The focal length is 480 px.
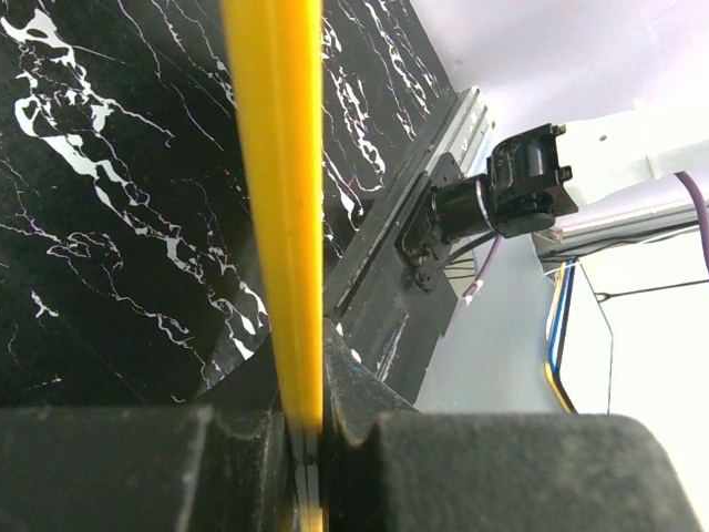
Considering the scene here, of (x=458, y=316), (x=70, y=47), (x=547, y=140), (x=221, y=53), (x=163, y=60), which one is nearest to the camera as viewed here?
(x=70, y=47)

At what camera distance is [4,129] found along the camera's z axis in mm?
219

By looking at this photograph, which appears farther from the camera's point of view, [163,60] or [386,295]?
[386,295]

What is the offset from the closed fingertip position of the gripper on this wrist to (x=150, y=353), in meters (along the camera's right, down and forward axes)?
(-0.098, 0.029, 0.107)

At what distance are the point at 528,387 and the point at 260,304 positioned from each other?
0.485 meters

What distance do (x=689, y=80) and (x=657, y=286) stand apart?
109.60 inches

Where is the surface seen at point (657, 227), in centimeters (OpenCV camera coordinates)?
(45.9, -5.8, 76.5)

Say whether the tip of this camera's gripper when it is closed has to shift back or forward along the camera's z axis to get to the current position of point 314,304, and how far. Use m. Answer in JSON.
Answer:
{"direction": "back", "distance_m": 0.089}

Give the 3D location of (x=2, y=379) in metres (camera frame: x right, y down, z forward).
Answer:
(-0.156, 0.051, 0.198)

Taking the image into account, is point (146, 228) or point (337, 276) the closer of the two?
point (146, 228)

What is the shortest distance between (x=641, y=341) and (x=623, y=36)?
2420 mm

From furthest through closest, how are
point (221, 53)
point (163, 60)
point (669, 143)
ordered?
1. point (669, 143)
2. point (221, 53)
3. point (163, 60)

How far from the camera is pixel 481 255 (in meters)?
0.637

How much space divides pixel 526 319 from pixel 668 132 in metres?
0.373

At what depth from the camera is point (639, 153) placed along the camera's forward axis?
41.1cm

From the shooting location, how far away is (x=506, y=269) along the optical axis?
701 mm

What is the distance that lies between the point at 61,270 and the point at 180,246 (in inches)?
2.83

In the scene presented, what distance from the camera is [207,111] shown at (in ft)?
1.063

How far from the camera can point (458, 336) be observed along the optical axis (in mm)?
545

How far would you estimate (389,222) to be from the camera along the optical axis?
482 millimetres

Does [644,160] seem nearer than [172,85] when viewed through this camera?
No

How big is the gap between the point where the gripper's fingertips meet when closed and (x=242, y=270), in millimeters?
183

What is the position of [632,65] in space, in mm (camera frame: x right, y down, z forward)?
(360, -261, 654)

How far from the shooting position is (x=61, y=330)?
22.1cm

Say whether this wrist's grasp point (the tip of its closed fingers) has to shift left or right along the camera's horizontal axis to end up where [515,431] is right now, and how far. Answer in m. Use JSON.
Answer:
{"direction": "right", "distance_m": 0.026}

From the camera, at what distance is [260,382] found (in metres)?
0.090

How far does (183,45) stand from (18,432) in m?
0.343
